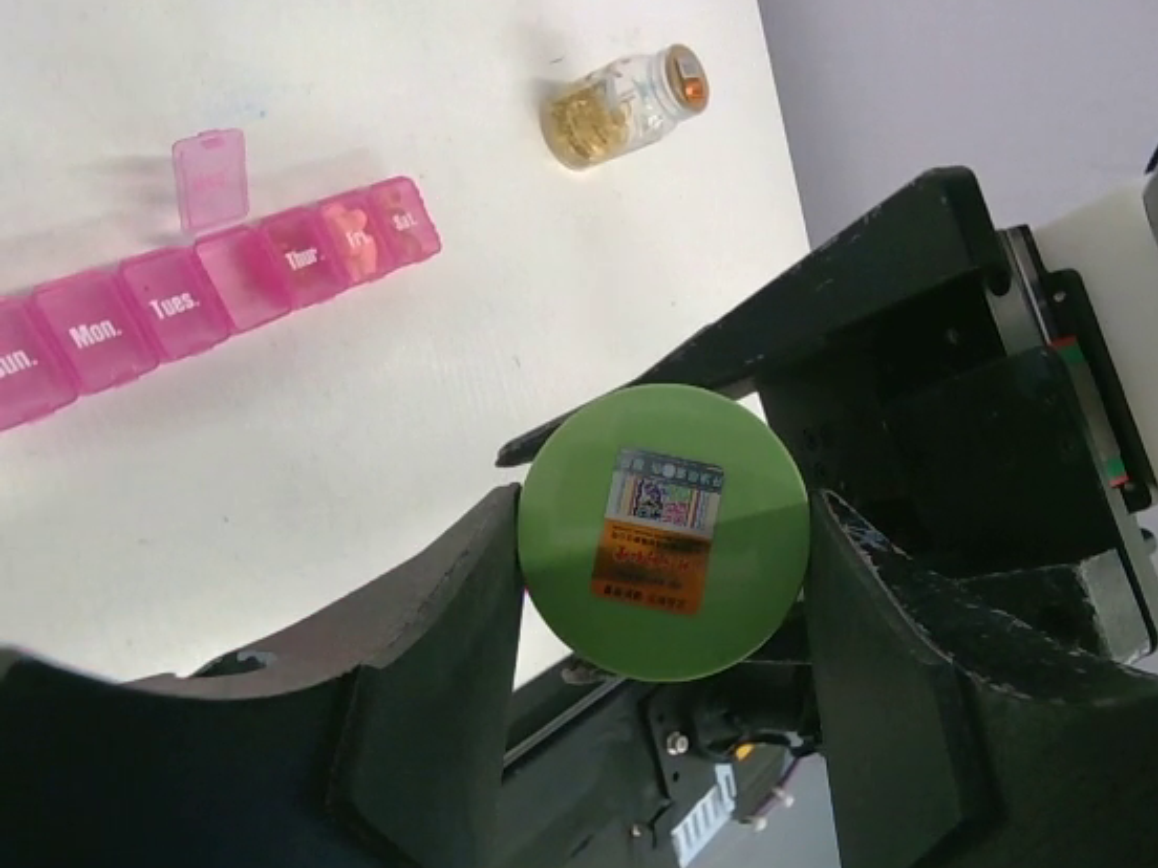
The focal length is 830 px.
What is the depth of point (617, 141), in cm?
48.8
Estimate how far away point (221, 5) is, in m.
0.348
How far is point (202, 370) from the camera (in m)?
0.326
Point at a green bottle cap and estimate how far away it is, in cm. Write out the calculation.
Pixel: (663, 523)
Edge pixels: (663, 386), (663, 680)
Span in pixels = 680 - 386 = 294 px
Physical span ~ 4.9 cm
Distance from the camera = focal length * physical span / span in pixels = 830 * 4.9 / 294 = 13.8 cm
